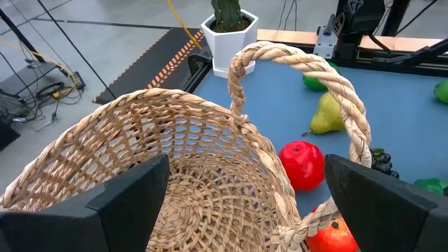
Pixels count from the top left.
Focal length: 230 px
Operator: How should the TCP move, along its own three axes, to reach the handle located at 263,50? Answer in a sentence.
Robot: You'd move 1 cm to the right, 5 cm up and 4 cm forward.
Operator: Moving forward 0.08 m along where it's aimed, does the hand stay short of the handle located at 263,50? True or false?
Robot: false
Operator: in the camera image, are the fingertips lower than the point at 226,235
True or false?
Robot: False.
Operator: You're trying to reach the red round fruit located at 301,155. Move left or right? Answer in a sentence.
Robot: Relative to my fingers, the red round fruit located at 301,155 is on my right.
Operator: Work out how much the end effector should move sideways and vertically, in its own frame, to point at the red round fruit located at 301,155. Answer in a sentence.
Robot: Move the gripper 11 cm to the right and 11 cm down.
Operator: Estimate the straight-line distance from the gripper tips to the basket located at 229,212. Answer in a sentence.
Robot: The basket located at 229,212 lies roughly 30 cm from the fingertips.
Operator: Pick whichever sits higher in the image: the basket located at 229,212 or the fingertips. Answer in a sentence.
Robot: In the image, the fingertips appear higher than the basket located at 229,212.
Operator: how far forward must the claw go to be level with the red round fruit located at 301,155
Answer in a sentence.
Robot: Projected onto the approach axis, the distance from the fingertips to the red round fruit located at 301,155 comes to 24 cm.
